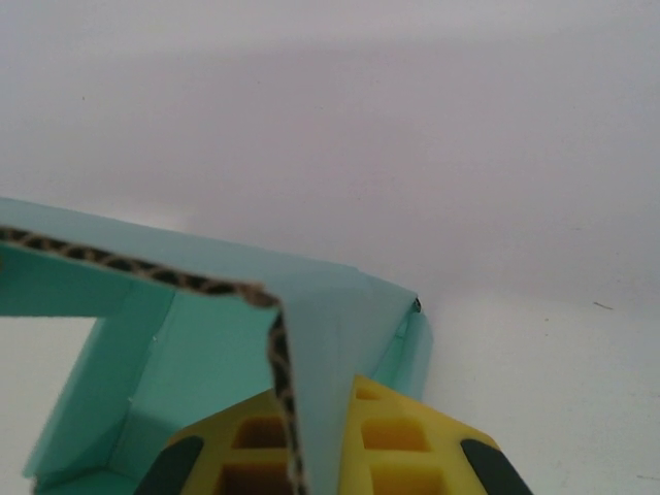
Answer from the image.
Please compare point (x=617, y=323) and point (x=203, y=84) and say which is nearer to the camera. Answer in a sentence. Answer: I'd say point (x=617, y=323).
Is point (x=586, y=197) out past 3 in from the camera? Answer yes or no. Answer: Yes
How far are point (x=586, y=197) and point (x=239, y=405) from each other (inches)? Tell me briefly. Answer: Roughly 7.5 in in a straight line.
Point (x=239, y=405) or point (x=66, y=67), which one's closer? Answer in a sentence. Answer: Pretty sure it's point (x=239, y=405).
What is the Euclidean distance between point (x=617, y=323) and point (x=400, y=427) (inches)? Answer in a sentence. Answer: My estimate is 6.1 in.
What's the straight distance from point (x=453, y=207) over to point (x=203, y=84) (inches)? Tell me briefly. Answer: Around 7.3 in, point to point.
